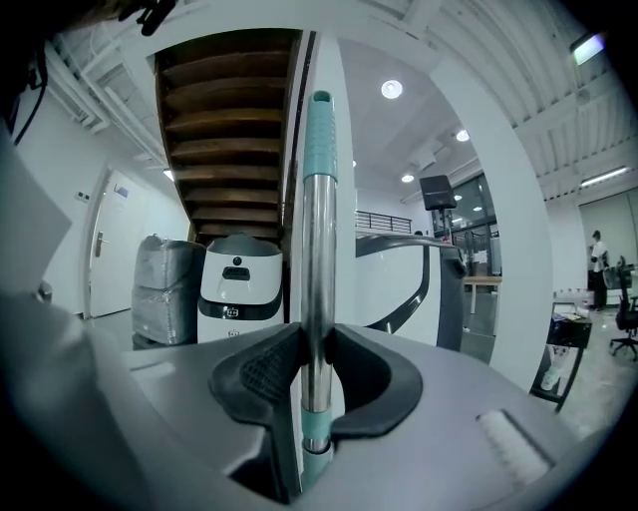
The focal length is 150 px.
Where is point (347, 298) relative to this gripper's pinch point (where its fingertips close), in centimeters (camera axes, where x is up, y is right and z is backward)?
(-3.1, 5.5, -13.4)

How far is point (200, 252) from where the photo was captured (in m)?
1.208

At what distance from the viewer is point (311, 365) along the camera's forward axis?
90mm

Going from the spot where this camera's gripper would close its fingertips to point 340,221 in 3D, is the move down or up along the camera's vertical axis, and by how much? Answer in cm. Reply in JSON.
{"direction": "up", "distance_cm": 10.0}

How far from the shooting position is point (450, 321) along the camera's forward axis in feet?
1.735

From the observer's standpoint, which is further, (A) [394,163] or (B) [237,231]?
(A) [394,163]

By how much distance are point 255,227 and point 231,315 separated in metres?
1.434

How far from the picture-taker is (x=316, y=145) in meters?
0.100

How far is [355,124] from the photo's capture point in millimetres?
3805

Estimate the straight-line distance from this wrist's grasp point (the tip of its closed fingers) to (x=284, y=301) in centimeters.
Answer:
102.2

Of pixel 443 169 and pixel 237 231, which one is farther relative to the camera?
pixel 443 169

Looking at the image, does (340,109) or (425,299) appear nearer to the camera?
(340,109)

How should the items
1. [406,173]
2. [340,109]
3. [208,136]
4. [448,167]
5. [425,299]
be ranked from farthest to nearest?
[406,173]
[448,167]
[208,136]
[425,299]
[340,109]

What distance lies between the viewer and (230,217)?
173.1 cm

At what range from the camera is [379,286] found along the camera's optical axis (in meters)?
0.559

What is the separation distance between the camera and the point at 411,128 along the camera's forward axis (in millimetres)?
3565

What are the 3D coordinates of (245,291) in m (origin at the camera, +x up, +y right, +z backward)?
(-0.258, -0.434, -0.830)

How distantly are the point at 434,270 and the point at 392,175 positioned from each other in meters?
7.024

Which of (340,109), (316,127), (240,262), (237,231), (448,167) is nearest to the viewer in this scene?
(316,127)

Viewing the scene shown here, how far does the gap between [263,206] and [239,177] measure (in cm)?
48.9

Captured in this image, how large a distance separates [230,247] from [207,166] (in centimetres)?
114.8

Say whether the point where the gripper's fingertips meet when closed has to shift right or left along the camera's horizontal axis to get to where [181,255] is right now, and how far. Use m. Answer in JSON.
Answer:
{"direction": "left", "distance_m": 1.127}

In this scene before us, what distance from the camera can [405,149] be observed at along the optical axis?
4.485m

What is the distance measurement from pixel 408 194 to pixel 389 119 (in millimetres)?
4682

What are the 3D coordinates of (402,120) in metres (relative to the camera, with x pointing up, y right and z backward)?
(3.863, 2.519, -3.366)

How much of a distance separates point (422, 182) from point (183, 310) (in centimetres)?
239.7

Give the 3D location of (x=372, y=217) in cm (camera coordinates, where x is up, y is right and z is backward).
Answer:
(150.1, 255.8, -686.7)
